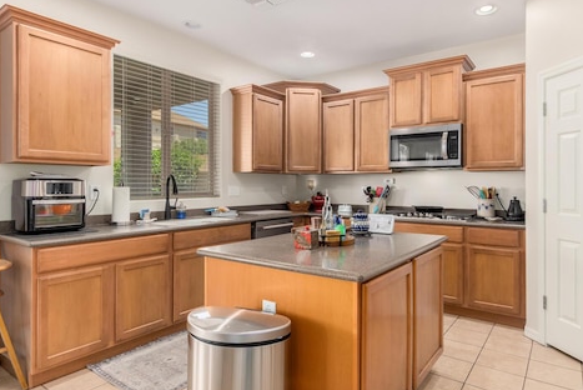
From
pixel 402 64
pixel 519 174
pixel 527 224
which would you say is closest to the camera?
pixel 527 224

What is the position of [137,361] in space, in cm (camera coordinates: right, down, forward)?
(-114, 125, 287)

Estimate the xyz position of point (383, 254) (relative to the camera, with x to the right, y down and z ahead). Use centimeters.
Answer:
(49, 31, 190)

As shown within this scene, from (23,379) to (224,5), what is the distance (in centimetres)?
323

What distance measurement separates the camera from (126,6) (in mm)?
3419

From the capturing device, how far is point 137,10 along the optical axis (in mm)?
3488

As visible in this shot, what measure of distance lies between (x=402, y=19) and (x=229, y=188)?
2750 millimetres

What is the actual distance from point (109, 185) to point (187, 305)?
1311 mm

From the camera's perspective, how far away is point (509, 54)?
3.83m

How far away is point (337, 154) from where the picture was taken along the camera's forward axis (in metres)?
4.92

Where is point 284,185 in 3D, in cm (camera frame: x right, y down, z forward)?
(-10, -15, 548)

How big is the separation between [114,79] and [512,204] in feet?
13.4

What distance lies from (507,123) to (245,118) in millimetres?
2927

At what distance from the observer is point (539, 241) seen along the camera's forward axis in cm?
301

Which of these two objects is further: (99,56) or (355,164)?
(355,164)

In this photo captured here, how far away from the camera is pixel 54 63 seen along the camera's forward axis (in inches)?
110

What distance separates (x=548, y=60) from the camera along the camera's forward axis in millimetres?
2896

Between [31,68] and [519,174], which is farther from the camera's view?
[519,174]

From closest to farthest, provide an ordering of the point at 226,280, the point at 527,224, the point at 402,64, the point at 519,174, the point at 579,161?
the point at 226,280 < the point at 579,161 < the point at 527,224 < the point at 519,174 < the point at 402,64

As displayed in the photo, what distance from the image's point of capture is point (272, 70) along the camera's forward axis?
5.25 metres

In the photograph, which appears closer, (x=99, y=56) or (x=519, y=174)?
(x=99, y=56)

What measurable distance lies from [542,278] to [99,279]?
3514mm

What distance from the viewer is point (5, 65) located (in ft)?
8.94
